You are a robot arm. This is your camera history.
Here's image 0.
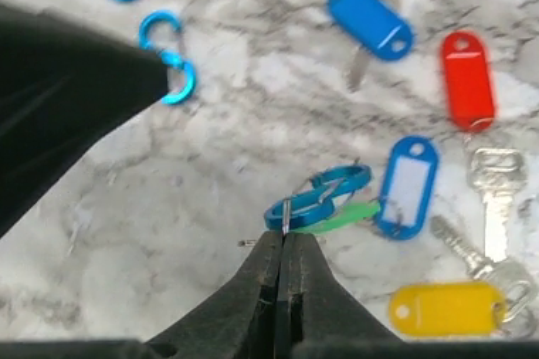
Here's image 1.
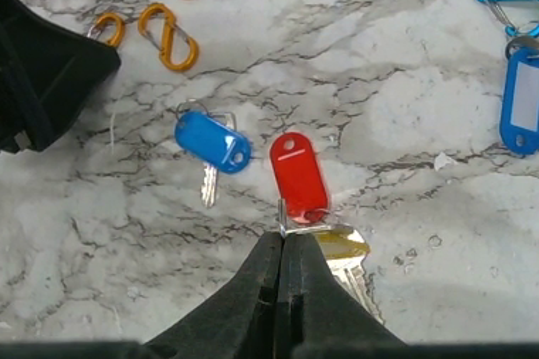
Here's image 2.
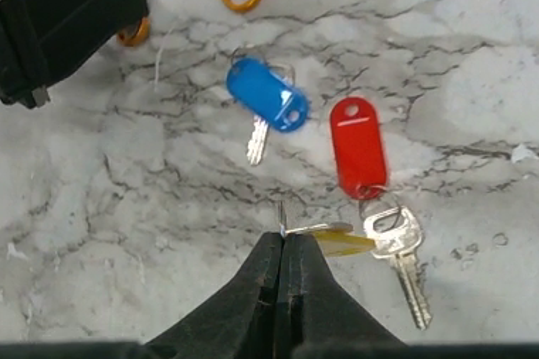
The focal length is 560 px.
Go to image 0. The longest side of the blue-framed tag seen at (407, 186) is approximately 48 mm.
